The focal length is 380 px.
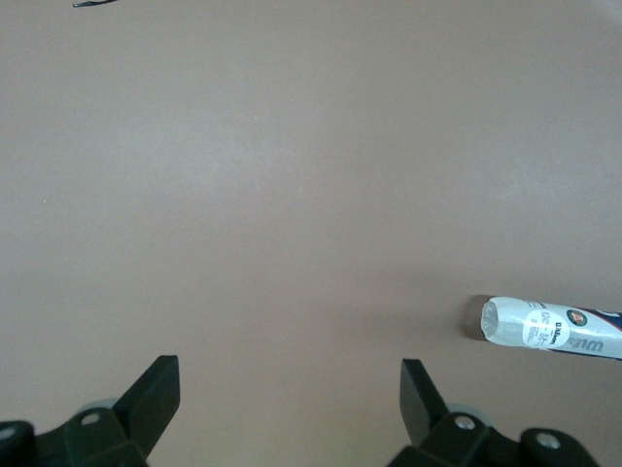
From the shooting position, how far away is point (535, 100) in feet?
1.96

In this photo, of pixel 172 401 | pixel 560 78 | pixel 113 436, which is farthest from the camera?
pixel 560 78

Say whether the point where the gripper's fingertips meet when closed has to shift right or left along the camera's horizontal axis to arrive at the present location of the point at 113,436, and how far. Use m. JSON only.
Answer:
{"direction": "left", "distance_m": 0.041}

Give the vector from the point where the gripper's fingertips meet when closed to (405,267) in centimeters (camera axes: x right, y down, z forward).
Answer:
(16.3, -1.3, 46.2)

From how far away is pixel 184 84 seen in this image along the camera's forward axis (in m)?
0.61

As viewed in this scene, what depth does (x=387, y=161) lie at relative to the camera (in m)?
0.61

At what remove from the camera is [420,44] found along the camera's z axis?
59.6 centimetres

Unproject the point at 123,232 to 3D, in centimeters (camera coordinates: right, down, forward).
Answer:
(-32.1, -1.0, 63.3)

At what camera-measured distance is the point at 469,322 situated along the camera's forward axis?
2.074 feet

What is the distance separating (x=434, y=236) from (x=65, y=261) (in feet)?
2.06

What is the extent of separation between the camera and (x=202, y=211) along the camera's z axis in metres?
0.63

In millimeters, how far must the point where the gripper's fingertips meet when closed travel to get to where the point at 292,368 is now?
509

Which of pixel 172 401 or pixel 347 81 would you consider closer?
pixel 172 401

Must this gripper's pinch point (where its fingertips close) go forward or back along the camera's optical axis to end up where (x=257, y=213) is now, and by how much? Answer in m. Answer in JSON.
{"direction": "forward", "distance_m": 0.461}

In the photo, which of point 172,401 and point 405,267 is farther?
point 405,267

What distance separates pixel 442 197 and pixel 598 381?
0.41 meters

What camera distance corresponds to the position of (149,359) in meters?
0.65

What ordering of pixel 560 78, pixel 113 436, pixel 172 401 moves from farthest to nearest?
pixel 560 78
pixel 172 401
pixel 113 436

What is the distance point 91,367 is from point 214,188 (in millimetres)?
384

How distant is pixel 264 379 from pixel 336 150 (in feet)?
1.34

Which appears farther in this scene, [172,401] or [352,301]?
[352,301]

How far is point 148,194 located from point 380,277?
41.2 cm

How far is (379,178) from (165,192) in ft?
1.16

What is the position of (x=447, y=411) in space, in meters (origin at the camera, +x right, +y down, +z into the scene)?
(0.042, 0.054, 0.117)

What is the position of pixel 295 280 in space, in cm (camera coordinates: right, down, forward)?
(-3.0, 7.2, 63.2)

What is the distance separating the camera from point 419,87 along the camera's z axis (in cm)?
60.1

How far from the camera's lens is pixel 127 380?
65.6 cm
